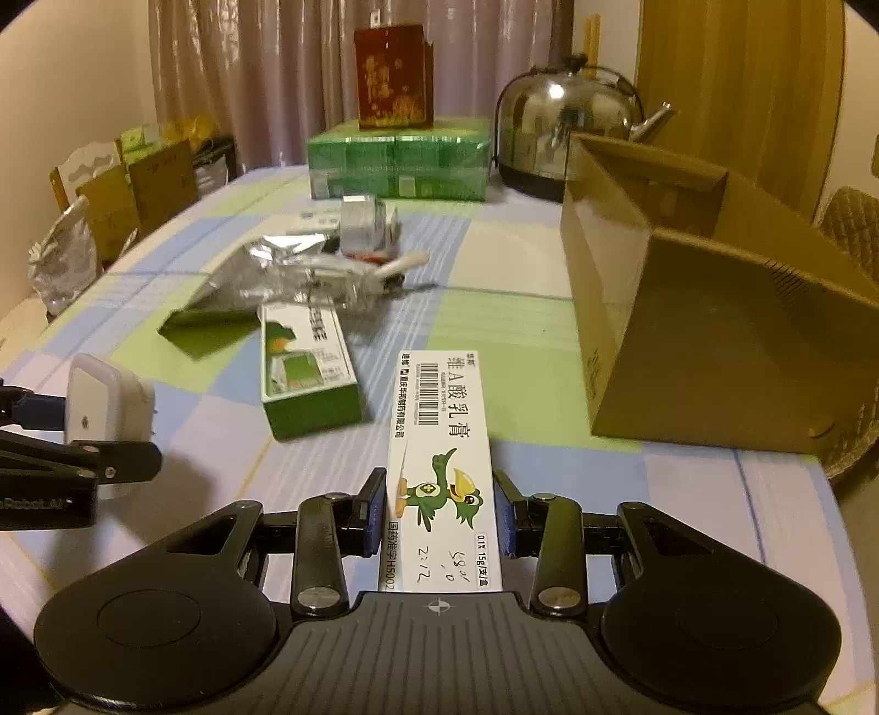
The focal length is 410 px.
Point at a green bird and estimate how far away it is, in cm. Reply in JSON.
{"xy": [432, 495], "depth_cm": 12.6}
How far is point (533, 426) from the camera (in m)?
0.241
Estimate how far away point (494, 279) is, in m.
0.375
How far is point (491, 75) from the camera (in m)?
1.164
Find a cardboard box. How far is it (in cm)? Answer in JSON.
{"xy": [309, 390], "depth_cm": 21.8}
